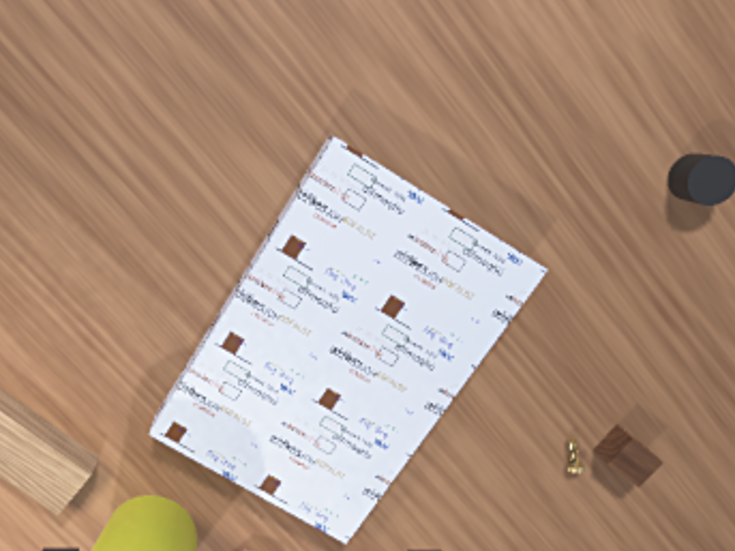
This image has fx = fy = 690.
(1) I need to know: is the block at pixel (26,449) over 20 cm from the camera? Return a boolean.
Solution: true
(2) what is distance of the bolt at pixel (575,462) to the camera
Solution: 43.4 cm from the camera.
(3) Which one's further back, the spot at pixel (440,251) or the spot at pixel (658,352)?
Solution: The spot at pixel (658,352), I'd say.
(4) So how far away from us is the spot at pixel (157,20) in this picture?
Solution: The camera is 34.4 cm from the spot at pixel (157,20).
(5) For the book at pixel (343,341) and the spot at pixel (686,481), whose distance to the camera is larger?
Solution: The spot at pixel (686,481), I'd say.
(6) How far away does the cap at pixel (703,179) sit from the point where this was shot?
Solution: 38.8 cm from the camera.
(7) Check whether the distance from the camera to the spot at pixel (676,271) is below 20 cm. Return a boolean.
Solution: false
